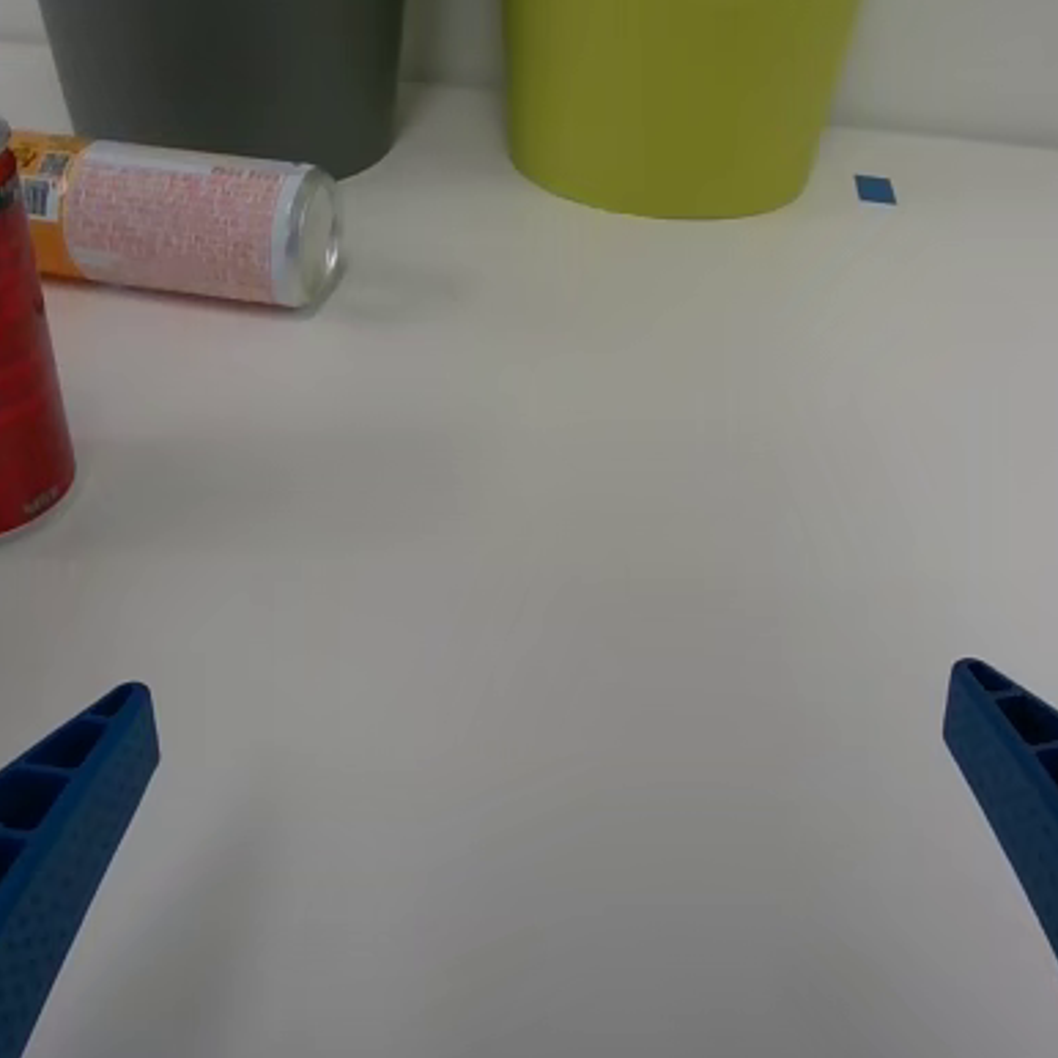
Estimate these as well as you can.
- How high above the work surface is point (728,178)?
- It's 0.8 in up.
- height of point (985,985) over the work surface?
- Its height is 0.0 in.
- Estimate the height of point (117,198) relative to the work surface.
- It's 1.7 in up.
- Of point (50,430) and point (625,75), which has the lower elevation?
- Point (50,430) is lower.
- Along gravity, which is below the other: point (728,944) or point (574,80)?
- It's point (728,944).
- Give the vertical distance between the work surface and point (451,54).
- It's 0.7 in up.
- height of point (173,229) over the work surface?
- It's 1.4 in up.
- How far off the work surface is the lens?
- The camera is at 7.8 in.
